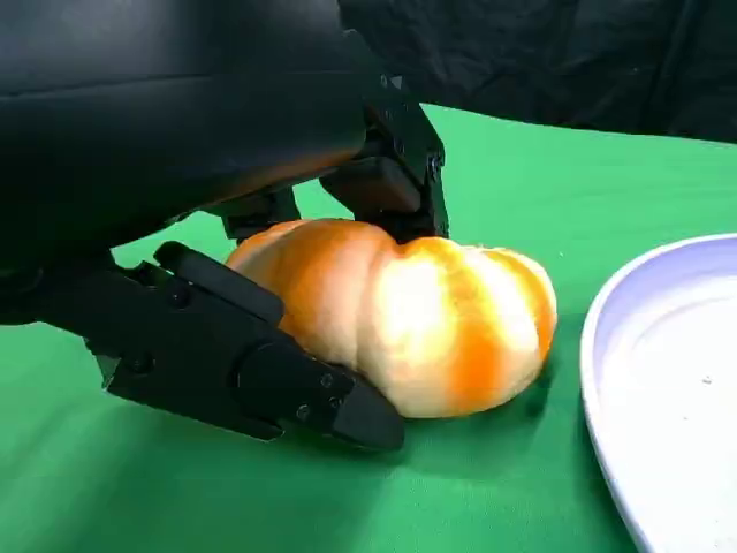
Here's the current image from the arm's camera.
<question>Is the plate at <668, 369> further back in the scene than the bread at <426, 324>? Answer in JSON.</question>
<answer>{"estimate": true}</answer>
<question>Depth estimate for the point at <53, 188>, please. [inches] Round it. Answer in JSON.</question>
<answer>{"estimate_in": 2}</answer>
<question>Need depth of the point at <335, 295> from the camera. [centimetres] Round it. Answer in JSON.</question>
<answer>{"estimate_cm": 11}</answer>
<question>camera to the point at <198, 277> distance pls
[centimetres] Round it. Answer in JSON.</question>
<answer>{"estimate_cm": 8}</answer>
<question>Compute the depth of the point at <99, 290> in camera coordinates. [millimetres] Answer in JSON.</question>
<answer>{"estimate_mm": 72}</answer>
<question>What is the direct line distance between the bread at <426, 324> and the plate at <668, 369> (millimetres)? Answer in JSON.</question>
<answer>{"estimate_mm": 88}</answer>
